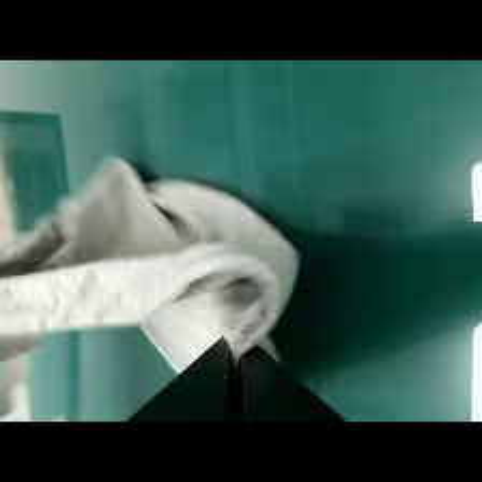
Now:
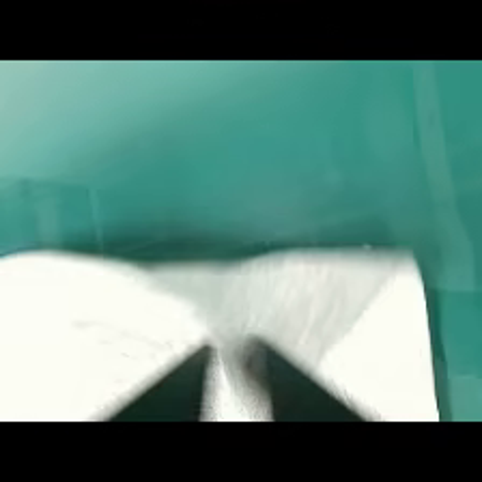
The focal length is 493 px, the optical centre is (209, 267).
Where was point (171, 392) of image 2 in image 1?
on the gripper
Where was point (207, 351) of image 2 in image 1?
on the gripper
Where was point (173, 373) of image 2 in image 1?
on the gripper
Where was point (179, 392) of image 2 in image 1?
on the gripper
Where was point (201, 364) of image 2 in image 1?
on the gripper
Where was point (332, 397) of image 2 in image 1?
on the gripper
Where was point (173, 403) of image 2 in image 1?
on the gripper
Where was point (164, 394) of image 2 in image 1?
on the gripper
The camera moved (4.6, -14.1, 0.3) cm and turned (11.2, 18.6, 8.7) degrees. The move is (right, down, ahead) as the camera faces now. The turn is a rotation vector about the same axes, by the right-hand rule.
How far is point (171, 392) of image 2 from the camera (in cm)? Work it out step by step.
Match in image 1: it moves with the camera, so can't triangulate
Depth by eye ≈ 12.2 cm
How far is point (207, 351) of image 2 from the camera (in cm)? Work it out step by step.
Match in image 1: it moves with the camera, so can't triangulate
Depth by eye ≈ 14.8 cm
